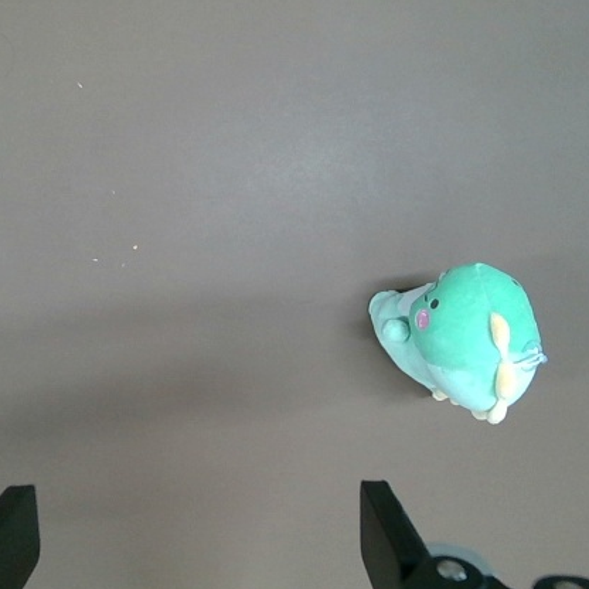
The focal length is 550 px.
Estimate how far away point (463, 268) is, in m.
0.439
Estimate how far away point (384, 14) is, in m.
0.556
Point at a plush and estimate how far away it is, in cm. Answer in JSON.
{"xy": [460, 333], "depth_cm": 42.0}
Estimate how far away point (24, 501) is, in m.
0.141
